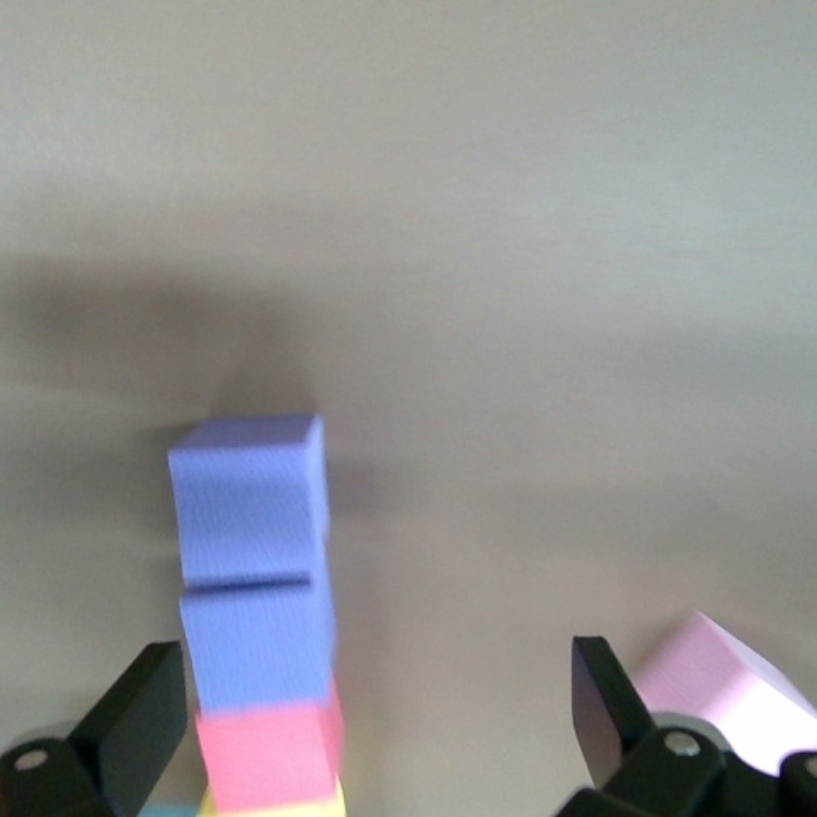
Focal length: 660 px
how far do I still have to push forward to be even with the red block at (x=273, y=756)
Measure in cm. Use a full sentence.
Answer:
The remaining forward travel before the fingers are even with the red block at (x=273, y=756) is 13.7 cm.
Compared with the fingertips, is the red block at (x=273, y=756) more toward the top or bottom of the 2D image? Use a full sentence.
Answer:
The red block at (x=273, y=756) is closer to the bottom edge than the fingertips.
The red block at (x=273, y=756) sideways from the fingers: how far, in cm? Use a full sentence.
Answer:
The off-center distance of the red block at (x=273, y=756) from the gripper centerline is 6.0 cm to the left.
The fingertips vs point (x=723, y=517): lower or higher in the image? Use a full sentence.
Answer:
In the image, the fingertips appear lower than point (x=723, y=517).
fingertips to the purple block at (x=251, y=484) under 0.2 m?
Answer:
Yep
